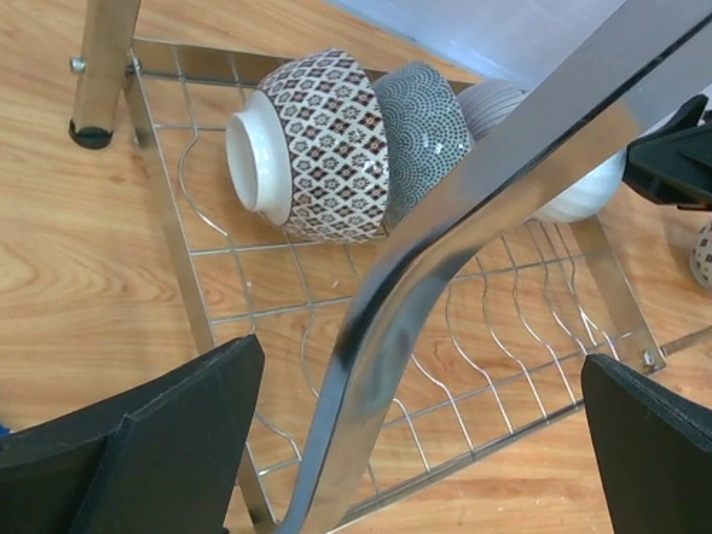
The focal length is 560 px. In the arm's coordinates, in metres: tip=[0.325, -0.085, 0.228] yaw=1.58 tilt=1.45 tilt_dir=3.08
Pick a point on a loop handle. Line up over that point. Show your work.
Loop handle: pixel (386, 370)
Spot straight below the gripper: (208, 492)
Error right in the picture: about -0.011 m, after correcting for the viewing angle (in raw pixels, the point is right of the landing spot)
Error up in the picture: about -0.007 m, after correcting for the viewing angle (in raw pixels, the point is above the landing spot)
Picture right, in the arm's axes = (cos(yaw), sin(yaw)) = (cos(1.58), sin(1.58)) = (-0.009, 1.000)
Picture up, in the arm's axes = (-sin(yaw), cos(yaw)) = (-1.000, -0.009)
Move = error right * picture right + error up * picture up = -0.011 * (-0.009, 1.000) + (-0.007) * (-1.000, -0.009) = (0.007, -0.011) m
New position = tip + move = (0.325, -0.085) + (0.007, -0.011) = (0.332, -0.096) m
Length of the move = sqrt(0.007^2 + (-0.011)^2) = 0.013 m
Lined up already (within 0.02 m)? 0.013 < 0.02, so yes
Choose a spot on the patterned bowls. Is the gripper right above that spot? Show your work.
Patterned bowls: pixel (315, 143)
Spot straight below the gripper: (208, 492)
Error right in the picture: about -0.015 m, after correcting for the viewing angle (in raw pixels, the point is right of the landing spot)
Error up in the picture: about 0.146 m
Picture right, in the arm's axes = (cos(yaw), sin(yaw)) = (cos(1.58), sin(1.58)) = (-0.009, 1.000)
Picture up, in the arm's axes = (-sin(yaw), cos(yaw)) = (-1.000, -0.009)
Move = error right * picture right + error up * picture up = -0.015 * (-0.009, 1.000) + 0.146 * (-1.000, -0.009) = (-0.146, -0.016) m
New position = tip + move = (0.325, -0.085) + (-0.146, -0.016) = (0.179, -0.101) m
Length of the move = sqrt((-0.146)^2 + (-0.016)^2) = 0.147 m
Lined up (within 0.02 m)? 0.147 >= 0.02, so no
